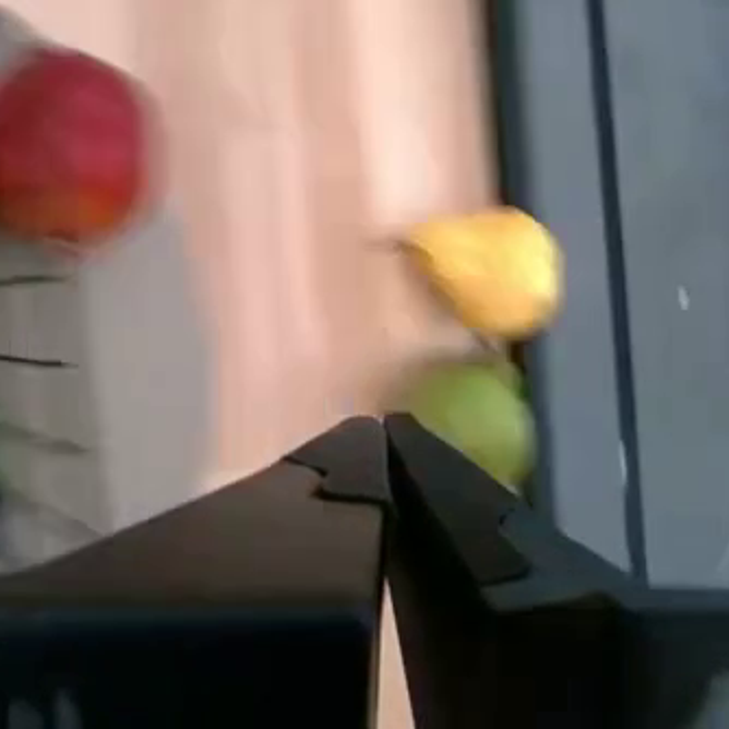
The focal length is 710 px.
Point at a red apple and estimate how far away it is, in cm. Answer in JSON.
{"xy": [62, 132], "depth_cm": 22.8}
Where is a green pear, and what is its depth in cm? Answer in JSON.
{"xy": [465, 402], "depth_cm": 36.4}
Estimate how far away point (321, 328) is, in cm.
39.2
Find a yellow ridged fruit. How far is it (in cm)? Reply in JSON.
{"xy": [490, 258], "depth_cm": 38.6}
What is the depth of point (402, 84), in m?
0.410
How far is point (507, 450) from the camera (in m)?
0.365
